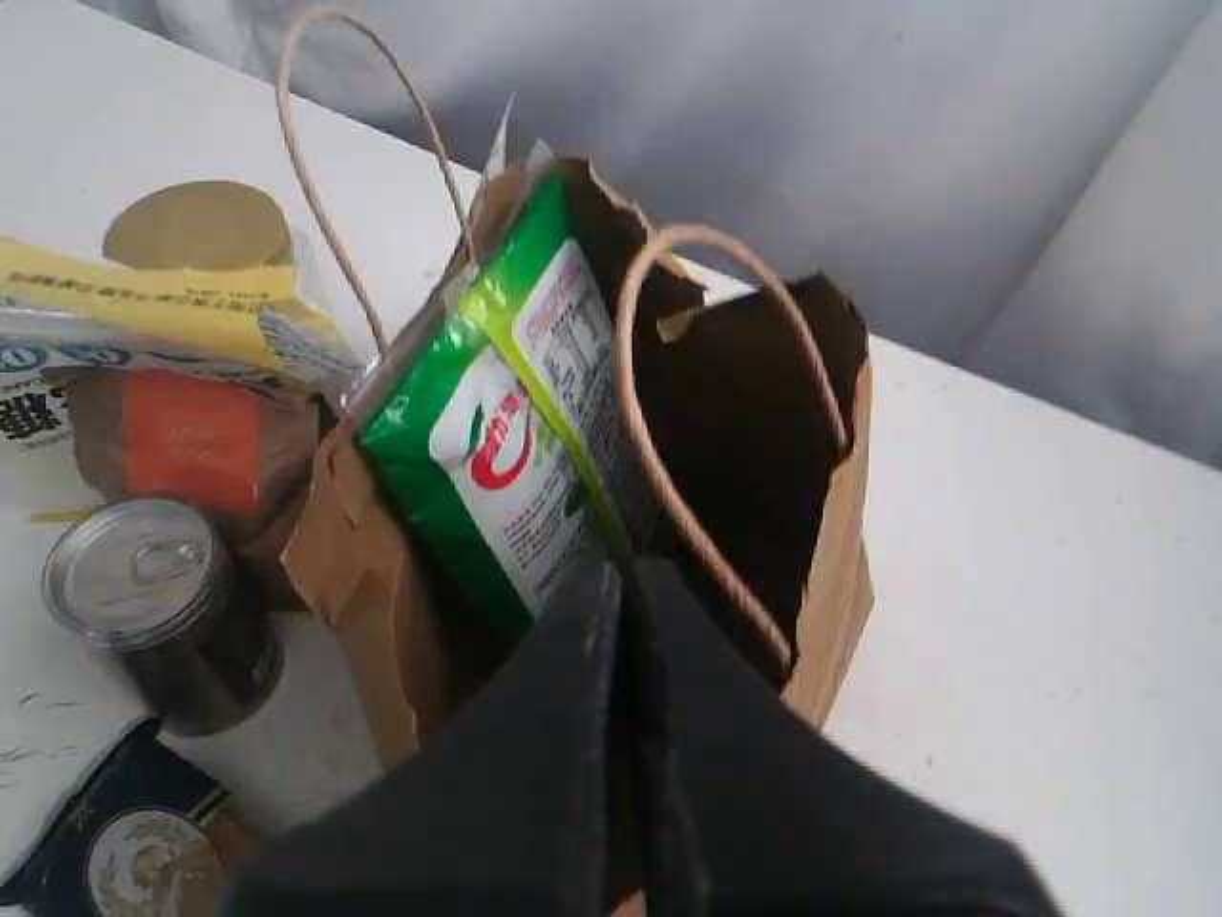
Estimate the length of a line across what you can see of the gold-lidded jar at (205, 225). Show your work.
Real span ≈ 9.1 cm
Edge pixels: (111, 225), (287, 225)
Apparent span = 287 - 111 = 176 px
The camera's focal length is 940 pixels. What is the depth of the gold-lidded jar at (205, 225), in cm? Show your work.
Depth = focal length · real span / apparent span = 940 · 9.1 / 176 = 48.6 cm
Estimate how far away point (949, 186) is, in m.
0.743
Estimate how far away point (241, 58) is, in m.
1.011
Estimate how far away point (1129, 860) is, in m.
0.474
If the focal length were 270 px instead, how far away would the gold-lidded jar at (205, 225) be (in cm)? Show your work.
Depth = focal length · real span / apparent span = 270 · 9.1 / 176 = 14.0 cm
